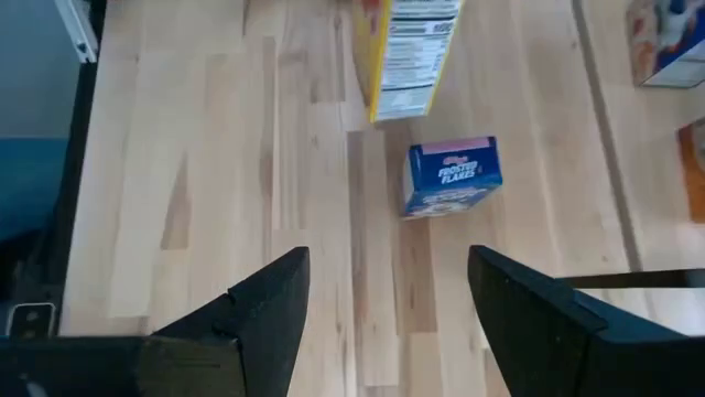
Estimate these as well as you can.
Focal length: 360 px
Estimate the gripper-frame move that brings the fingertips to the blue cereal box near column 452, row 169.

63 millimeters to the right / 22 millimeters down / 179 millimeters forward

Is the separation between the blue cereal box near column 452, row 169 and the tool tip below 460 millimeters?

Yep

